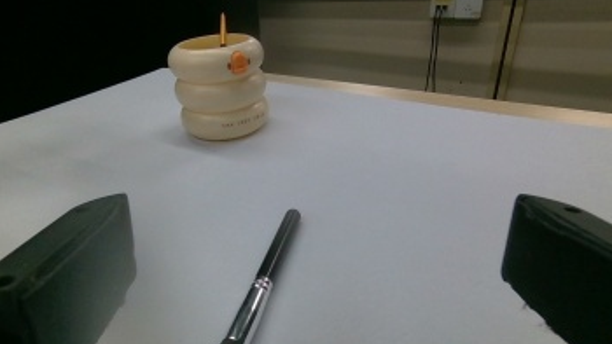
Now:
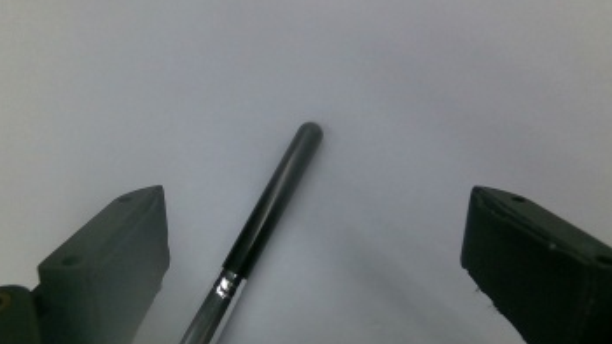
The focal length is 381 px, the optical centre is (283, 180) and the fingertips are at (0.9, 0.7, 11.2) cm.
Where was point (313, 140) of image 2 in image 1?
[297, 219]
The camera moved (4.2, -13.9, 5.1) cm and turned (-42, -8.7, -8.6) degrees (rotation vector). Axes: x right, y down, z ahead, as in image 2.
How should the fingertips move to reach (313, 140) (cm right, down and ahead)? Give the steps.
Match in image 1: (297, 219)
Lens distortion: small
Without the rotation = (297, 219) rotated by (42, 8.7, 8.6) degrees = (387, -92)
Parallax in y = -92 - 140 = -232 px
Pixels from centre = -92 - 180 = -272 px
Depth = (focal length · move down - pixels from centre · move ahead) / parallax = (381 · (-13.9) - (-272) · 5.1) / (-232) = (-5295.9 - (-1387.2)) / (-232) = -3908.7 / (-232) = 16.8 cm
Right of the camera = (x - centre x) · depth / focal length = (313 - 283) · 16.8 / 381 = 1.3 cm
Down from the camera = (y - centre y) · depth / focal length = (140 - 180) · 16.8 / 381 = -1.8 cm
Offset = (right, down, depth) - fingertips = (1.3, -1.8, 16.8) - (0.9, 0.7, 11.2) = (0.4, -2.5, 5.6) cm
Would the fingertips close on that exact spot? no
